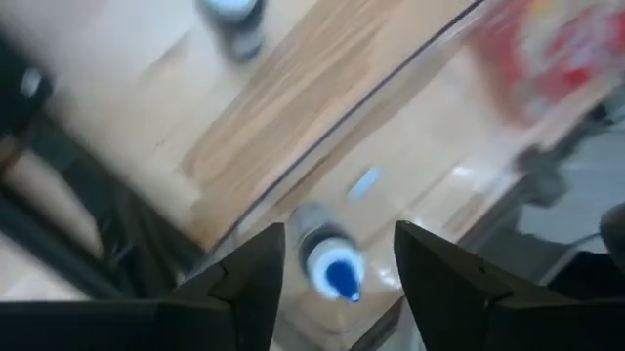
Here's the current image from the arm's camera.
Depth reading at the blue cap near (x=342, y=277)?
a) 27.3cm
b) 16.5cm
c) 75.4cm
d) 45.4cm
b)
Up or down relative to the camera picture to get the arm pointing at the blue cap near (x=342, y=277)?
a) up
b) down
b)
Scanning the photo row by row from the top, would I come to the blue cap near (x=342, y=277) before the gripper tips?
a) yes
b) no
b)
